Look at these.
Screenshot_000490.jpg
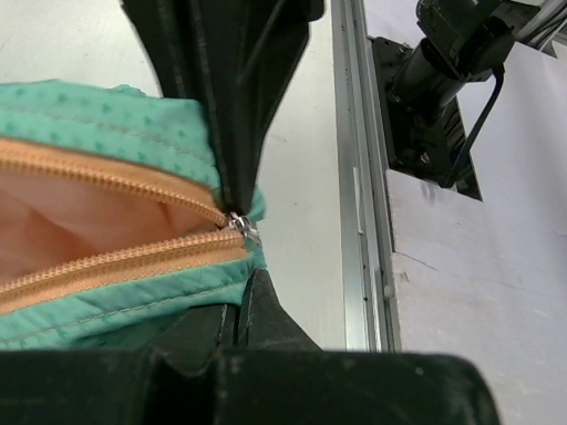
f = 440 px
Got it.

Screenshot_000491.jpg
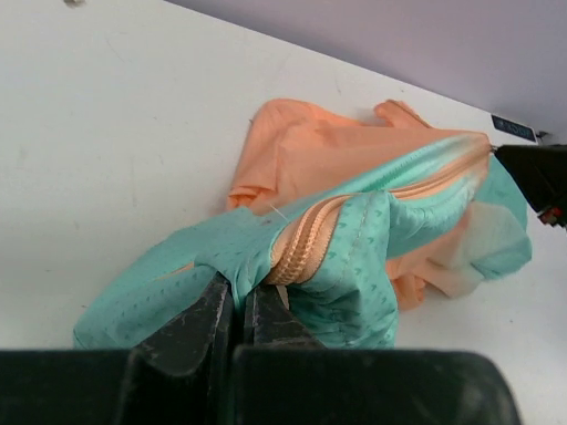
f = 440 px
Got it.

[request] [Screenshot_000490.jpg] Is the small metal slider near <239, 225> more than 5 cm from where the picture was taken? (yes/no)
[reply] Yes.
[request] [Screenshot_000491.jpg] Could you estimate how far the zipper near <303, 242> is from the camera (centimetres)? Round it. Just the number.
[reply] 12
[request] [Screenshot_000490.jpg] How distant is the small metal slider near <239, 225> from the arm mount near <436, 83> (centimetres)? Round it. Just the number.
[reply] 37
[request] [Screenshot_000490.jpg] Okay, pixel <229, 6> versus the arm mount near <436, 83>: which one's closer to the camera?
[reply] pixel <229, 6>
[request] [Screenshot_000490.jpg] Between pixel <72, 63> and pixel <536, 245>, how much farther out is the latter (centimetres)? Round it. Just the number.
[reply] 10
